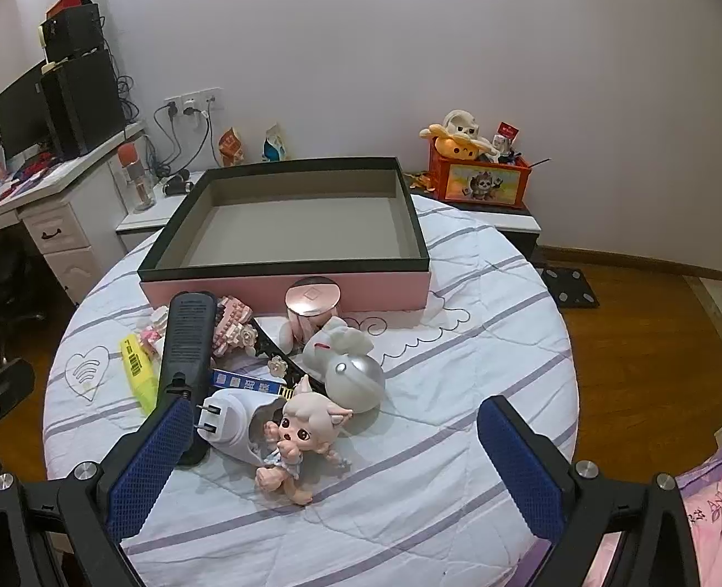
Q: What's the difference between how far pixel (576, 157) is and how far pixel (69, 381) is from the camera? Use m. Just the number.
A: 0.912
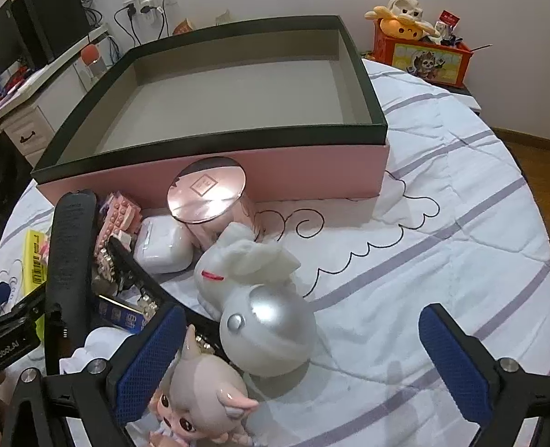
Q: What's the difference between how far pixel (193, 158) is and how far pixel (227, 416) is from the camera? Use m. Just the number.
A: 0.068
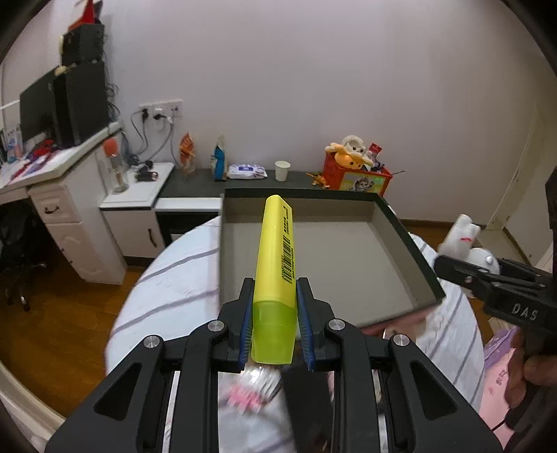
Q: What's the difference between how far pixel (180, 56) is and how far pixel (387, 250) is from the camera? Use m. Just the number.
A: 0.353
